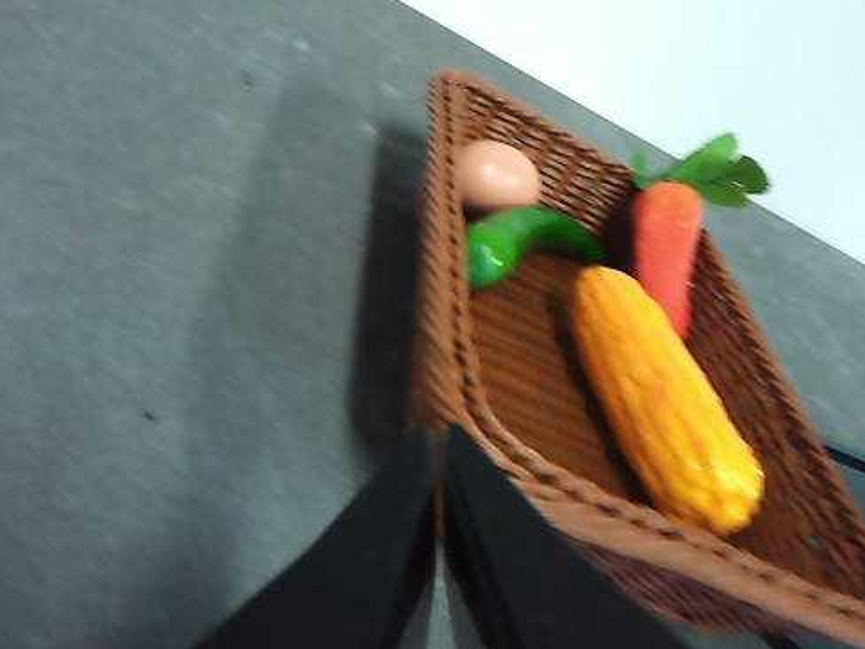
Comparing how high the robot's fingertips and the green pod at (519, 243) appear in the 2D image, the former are lower.
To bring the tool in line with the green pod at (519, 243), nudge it right.
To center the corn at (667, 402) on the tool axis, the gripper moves 92mm to the right and 103mm down.
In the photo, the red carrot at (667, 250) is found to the right of the gripper.
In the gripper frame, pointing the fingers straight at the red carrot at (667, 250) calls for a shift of 122mm to the right and 81mm down.
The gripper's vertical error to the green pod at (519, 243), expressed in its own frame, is 63mm down.
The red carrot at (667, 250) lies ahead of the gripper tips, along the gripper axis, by 305mm.
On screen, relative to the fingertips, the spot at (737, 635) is lower.
